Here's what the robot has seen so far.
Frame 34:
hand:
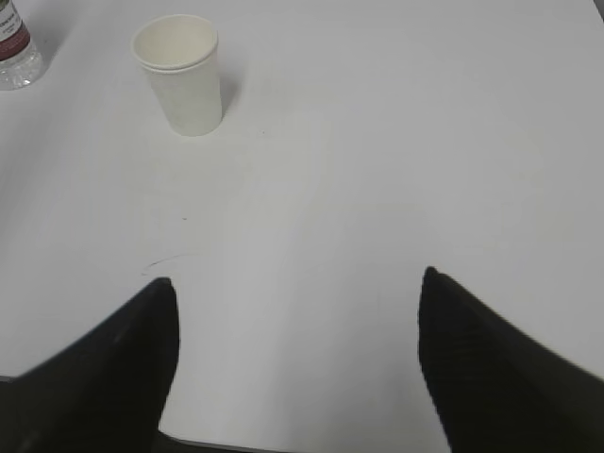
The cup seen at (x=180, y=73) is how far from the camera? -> 14.7 inches.
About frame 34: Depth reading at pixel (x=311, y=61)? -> 20.1 inches.
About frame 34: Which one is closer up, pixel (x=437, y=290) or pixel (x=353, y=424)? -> Pixel (x=437, y=290).
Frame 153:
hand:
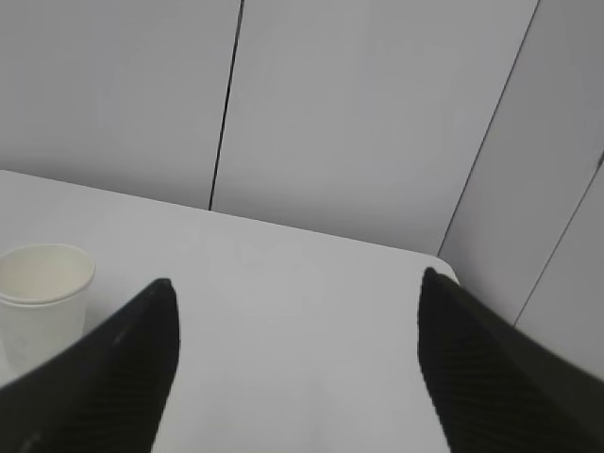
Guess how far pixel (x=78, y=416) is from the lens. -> 2.7 inches.
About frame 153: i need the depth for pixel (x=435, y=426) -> 16.3 inches.
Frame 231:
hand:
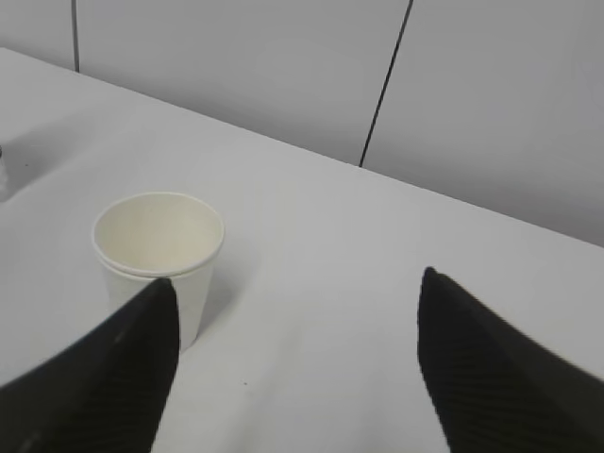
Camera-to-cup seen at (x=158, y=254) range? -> 11.8 inches.
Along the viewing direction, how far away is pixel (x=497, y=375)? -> 3.1 inches.
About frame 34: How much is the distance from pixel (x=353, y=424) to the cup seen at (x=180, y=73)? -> 11.4 inches.
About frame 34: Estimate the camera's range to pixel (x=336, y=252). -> 14.5 inches.
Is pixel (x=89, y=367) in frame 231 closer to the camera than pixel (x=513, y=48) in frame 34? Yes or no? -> Yes.
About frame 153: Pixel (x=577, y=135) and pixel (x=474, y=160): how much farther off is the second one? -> 8.3 inches.
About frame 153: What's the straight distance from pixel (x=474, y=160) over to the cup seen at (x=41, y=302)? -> 24.3 inches.
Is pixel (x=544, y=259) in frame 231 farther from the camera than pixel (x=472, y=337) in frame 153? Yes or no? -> Yes.
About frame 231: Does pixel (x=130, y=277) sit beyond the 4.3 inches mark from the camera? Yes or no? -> Yes.
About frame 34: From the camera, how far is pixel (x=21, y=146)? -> 17.4 inches.
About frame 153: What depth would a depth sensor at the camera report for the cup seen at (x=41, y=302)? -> 12.8 inches.
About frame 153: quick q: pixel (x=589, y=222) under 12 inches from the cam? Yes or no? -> No.
